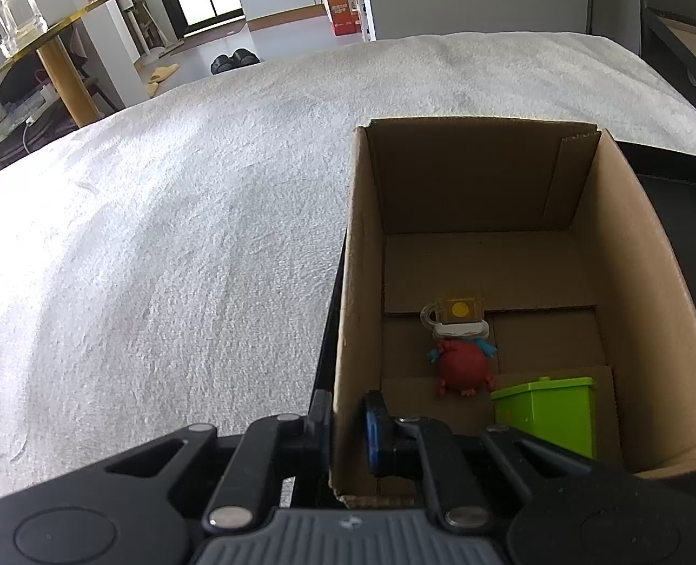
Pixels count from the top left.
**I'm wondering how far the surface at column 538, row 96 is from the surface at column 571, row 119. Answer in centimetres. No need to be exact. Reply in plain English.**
The real-world distance between the surface at column 571, row 119 and the surface at column 538, row 96 is approximately 5 cm.

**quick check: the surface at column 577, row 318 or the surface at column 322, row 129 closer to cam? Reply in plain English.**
Checking the surface at column 577, row 318 against the surface at column 322, row 129, the one with less depth is the surface at column 577, row 318.

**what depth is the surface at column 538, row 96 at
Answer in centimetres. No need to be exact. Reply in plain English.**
Looking through the camera, the surface at column 538, row 96 is about 36 cm away.

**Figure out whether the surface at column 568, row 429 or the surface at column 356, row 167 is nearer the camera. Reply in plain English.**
Of the two, the surface at column 356, row 167 and the surface at column 568, row 429, the one nearest the camera is the surface at column 568, row 429.

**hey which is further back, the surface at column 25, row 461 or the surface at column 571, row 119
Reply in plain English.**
Given the surface at column 25, row 461 and the surface at column 571, row 119, the farther one from the lens is the surface at column 571, row 119.

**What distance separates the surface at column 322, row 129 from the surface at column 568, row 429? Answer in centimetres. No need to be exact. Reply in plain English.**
The Euclidean distance from the surface at column 322, row 129 to the surface at column 568, row 429 measures 35 cm.

